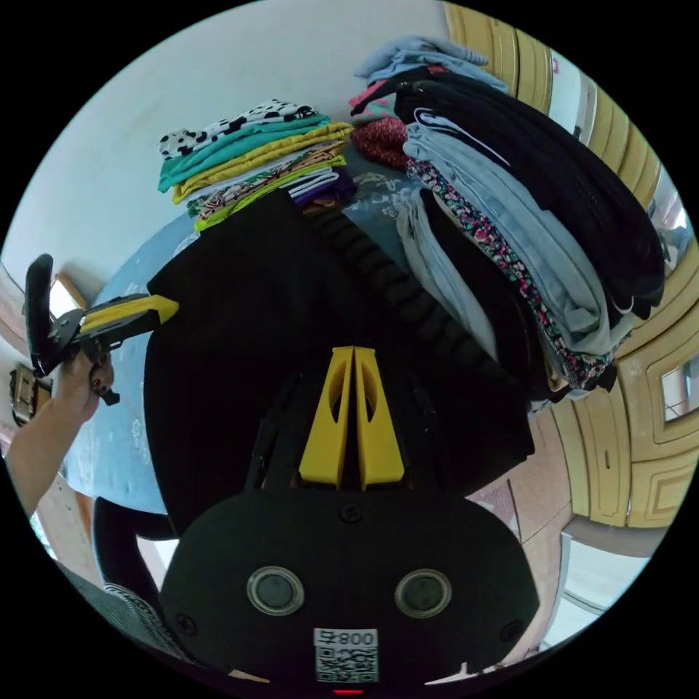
what is distance of the spot at pixel <395, 525> to the camera
Report lengths in mm.
Answer:
In this image, the depth of the spot at pixel <395, 525> is roughly 41 mm.
Distance of the spot at pixel <279, 469> from the lens (mm)?
Answer:
From where the picture was taken, the spot at pixel <279, 469> is about 60 mm away.
does the camera sit more than 22 mm from the spot at pixel <241, 514>
Write 1 for yes and 0 for no.
Answer:
1
What's the camera depth reading for the spot at pixel <297, 496> (mm)?
Answer:
From the viewpoint of this photo, the spot at pixel <297, 496> is 47 mm away.
whats closer to the camera the spot at pixel <386, 460> or the spot at pixel <271, 525>
Answer:
Depth-wise, of the spot at pixel <386, 460> and the spot at pixel <271, 525>, the nearer is the spot at pixel <271, 525>.
Tell me how far into the scene the spot at pixel <386, 449> sits, measured from the camera. Report lengths in mm.
Answer:
The depth at the spot at pixel <386, 449> is 68 mm.
How far apart, point to point, are the spot at pixel <386, 449> and the spot at pixel <386, 460> (mm)?
Answer:
The direct distance between the spot at pixel <386, 449> and the spot at pixel <386, 460> works out to 4 mm.
how far away is the spot at pixel <395, 525> from the spot at pixel <271, 525>
Report lengths in mm.
Answer:
The segment joining the spot at pixel <271, 525> and the spot at pixel <395, 525> has a length of 32 mm.
